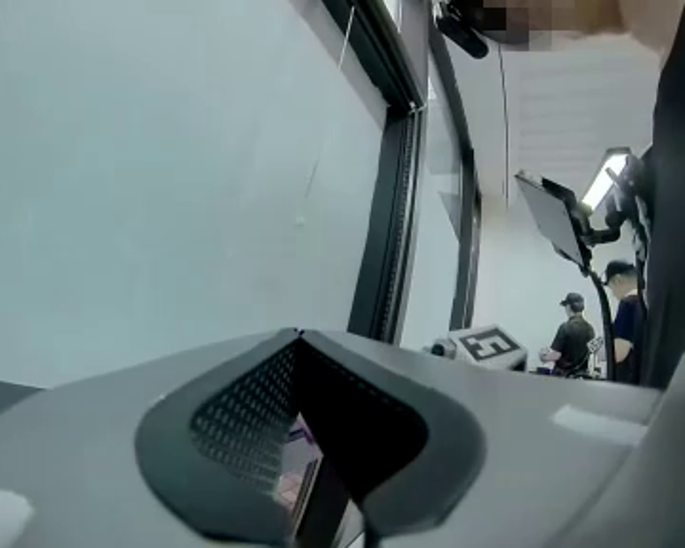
When you look at this picture and think about how far things are from the camera, which would you say is nearer, pixel column 198, row 389 or pixel column 231, row 88?
A. pixel column 231, row 88 B. pixel column 198, row 389
Answer: B
What is the direct line distance between pixel column 330, row 347 and pixel column 198, row 389?
A. 0.05 m B. 0.12 m C. 0.07 m D. 0.03 m
Answer: A
Give me the depth of pixel column 330, row 347.
A. 0.10 m B. 0.15 m C. 0.07 m D. 0.05 m
Answer: A
Looking at this photo, what's the depth of pixel column 430, row 307?
A. 0.44 m B. 0.83 m C. 2.93 m D. 1.56 m
Answer: D
How far is pixel column 430, row 307 away from pixel column 231, row 88?
A. 3.71 m B. 1.46 m C. 5.90 m D. 2.33 m
Answer: B
camera to pixel column 130, row 214 distance pls
A. 0.12 m B. 0.23 m C. 0.06 m D. 0.47 m
Answer: B
From this vantage point, how far off is pixel column 402, row 299?
A. 0.42 m B. 0.25 m C. 0.71 m
Answer: C
Please report the distance between the lens and pixel column 261, row 160.
A. 0.61 m B. 0.37 m
Answer: B
